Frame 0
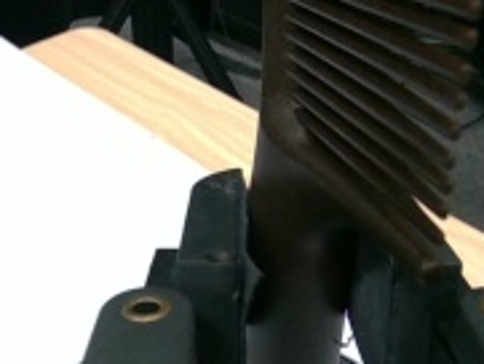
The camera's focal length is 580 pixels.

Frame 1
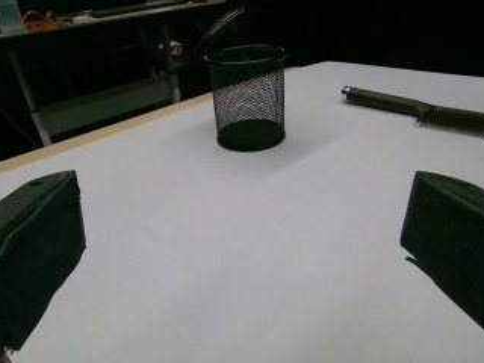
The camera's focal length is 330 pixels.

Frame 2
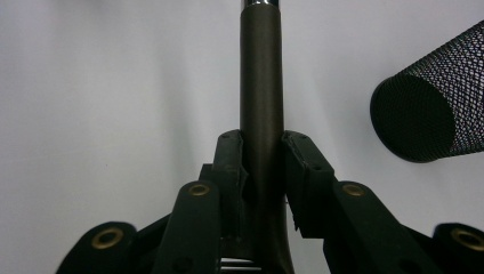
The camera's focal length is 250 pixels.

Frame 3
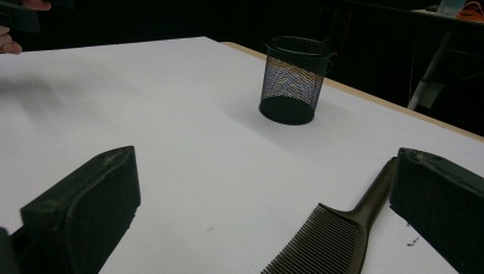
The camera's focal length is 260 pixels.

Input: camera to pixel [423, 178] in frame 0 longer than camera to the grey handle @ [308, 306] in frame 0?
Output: no
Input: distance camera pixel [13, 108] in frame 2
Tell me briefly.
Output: 17.2 cm from the camera.
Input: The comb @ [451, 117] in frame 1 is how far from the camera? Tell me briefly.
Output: Its depth is about 39.0 cm.
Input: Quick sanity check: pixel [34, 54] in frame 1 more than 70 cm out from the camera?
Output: yes
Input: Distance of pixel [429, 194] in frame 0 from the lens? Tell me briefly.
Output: About 6.9 cm.
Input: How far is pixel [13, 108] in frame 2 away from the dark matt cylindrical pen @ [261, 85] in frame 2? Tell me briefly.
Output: Roughly 18.8 cm in a straight line.
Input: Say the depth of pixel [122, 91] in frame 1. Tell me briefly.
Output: That's 167.3 cm.
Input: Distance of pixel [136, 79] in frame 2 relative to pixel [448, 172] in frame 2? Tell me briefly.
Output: It's about 27.5 cm.
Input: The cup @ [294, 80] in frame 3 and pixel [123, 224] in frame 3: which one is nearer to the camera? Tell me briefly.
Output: Pixel [123, 224] in frame 3, I think.
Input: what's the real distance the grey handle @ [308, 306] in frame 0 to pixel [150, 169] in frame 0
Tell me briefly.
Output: roughly 29.4 cm
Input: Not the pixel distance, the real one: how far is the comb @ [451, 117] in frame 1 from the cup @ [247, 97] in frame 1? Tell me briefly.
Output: I get 23.8 cm.
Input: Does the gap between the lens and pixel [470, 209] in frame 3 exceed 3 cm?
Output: yes
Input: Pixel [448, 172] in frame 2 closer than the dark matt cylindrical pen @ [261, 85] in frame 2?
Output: no
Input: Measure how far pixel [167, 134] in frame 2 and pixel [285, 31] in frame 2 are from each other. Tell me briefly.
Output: Around 14.1 cm, point to point.
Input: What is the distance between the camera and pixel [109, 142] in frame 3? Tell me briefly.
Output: About 28.8 cm.
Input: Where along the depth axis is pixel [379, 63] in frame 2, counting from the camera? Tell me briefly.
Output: Somewhere near 23.5 cm.
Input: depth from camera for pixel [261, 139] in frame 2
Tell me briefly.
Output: It's 8.5 cm away.
